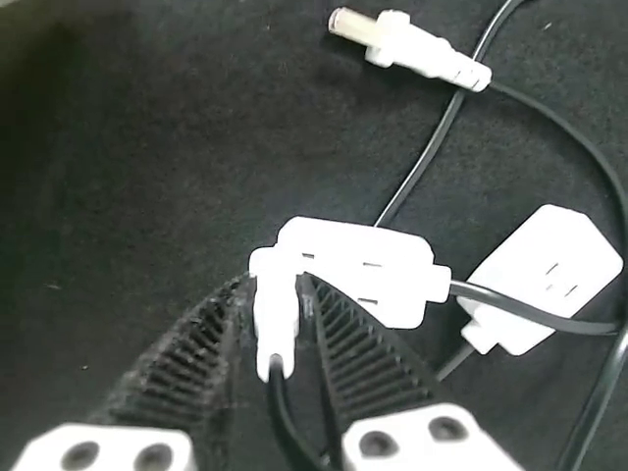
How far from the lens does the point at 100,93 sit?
0.463ft

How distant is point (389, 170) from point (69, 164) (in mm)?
106

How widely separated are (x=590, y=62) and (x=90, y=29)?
16.5 centimetres

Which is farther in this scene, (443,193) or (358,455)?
(443,193)

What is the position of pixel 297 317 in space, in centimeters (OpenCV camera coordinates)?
(-0.3, 2.4, 12.2)

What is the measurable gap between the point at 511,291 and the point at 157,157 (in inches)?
4.99

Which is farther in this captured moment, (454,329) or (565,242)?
(454,329)

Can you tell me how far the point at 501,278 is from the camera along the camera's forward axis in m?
0.15

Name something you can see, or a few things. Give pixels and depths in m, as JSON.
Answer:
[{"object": "black counter", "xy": [119, 147], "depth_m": 0.145}, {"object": "white socket block", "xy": [363, 270], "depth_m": 0.136}, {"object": "white plug", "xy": [276, 329], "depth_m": 0.120}]

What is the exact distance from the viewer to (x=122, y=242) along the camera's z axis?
15.2 centimetres

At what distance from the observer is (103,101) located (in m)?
0.14

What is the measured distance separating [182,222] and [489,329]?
0.11 metres

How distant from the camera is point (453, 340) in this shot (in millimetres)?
172

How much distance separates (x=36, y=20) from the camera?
135 millimetres

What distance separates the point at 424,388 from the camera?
0.282 ft

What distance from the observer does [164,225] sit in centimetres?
15.2

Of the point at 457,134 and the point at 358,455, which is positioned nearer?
the point at 358,455

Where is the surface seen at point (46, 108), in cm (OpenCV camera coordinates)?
(-8.2, -3.8, 14.0)
